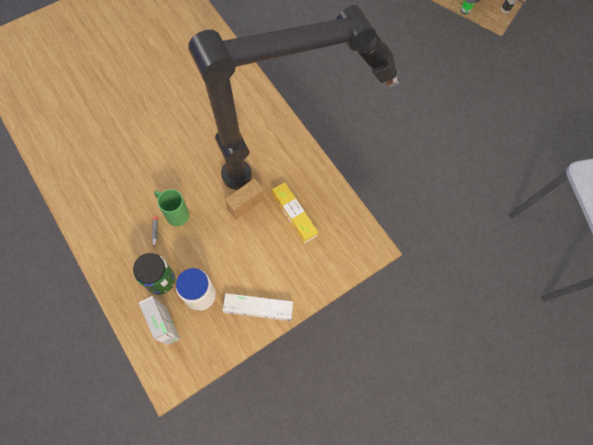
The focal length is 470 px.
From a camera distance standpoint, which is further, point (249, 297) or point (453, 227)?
point (453, 227)

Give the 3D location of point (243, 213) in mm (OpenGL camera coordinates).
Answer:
(-160, 27, -1395)

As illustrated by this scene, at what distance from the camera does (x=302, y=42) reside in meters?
1.021

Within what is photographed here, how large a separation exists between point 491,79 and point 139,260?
1.983 m

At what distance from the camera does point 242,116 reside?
1.522m

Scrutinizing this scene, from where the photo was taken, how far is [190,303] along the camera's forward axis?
119.4cm

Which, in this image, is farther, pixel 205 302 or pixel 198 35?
pixel 205 302

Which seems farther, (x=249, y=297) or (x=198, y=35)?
(x=249, y=297)

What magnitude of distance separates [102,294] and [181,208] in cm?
32.8

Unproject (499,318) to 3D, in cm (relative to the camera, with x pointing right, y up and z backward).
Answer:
(83.9, -39.6, -196.6)

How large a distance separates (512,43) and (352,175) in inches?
45.52

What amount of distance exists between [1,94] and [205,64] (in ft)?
3.303

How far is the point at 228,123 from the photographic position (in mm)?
1109

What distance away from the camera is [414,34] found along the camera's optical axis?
2449mm

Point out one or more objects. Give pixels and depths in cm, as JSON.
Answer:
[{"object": "box", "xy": [295, 213], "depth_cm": 137.7}]

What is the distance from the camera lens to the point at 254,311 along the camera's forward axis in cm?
127.2

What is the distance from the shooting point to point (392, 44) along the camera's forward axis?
242.0 centimetres

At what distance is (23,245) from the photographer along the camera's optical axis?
195.6cm
